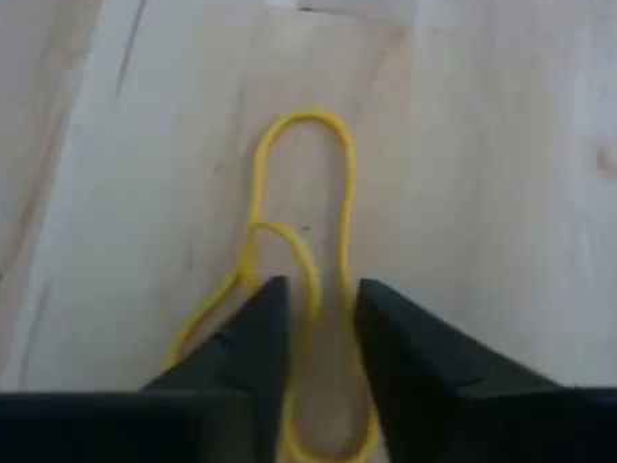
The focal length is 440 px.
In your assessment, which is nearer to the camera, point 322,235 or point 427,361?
point 427,361

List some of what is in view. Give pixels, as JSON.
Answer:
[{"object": "yellow rubber band", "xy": [305, 202]}]

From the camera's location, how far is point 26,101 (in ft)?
0.369

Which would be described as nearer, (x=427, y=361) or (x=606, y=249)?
(x=427, y=361)

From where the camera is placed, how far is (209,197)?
4.33 inches

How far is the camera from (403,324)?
8.2 cm

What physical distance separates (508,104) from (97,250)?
109 mm

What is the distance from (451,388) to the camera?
0.063m

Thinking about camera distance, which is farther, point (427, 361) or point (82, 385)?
point (82, 385)

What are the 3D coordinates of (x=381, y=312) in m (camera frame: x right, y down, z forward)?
(0.014, 0.016, 0.089)

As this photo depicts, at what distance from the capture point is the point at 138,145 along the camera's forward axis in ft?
0.365

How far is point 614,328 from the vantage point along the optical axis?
10.6cm

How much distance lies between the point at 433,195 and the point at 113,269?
8.0 centimetres

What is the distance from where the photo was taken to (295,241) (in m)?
0.109

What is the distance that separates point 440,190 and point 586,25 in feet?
0.198

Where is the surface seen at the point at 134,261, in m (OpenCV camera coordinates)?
(-0.043, 0.007, 0.107)

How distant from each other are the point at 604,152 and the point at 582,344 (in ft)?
0.156

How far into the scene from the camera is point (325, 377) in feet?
0.344
